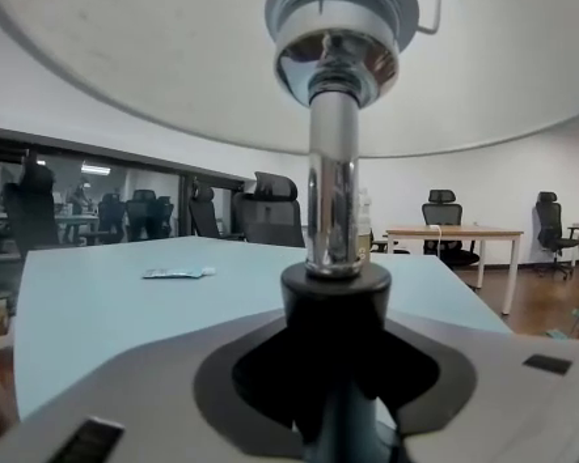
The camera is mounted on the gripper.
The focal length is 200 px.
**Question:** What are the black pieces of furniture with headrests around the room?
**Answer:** Office chairs

**Question:** Could you check which is nearer to the camera, point (372, 182) or the small flat packet at (178, 271)?
**Answer:** the small flat packet at (178, 271)

**Question:** From this vantage point, how far off is point (210, 178)?
**Answer:** 2.53 m

**Question:** Can you tell if point (470, 188) is closer to the camera than point (324, 182)? Write 1 for yes and 0 for no.
**Answer:** 0

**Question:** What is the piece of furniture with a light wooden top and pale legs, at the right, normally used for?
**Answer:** Working at or putting things on

**Question:** By what amount is point (453, 259) deeper than point (291, 196)?
**Answer:** 0.28 m

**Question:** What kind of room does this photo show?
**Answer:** An office or workspace

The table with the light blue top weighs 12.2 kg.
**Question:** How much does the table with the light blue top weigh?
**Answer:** It weighs 12.2 kg.

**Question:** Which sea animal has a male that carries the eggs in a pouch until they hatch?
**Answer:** The seahorse

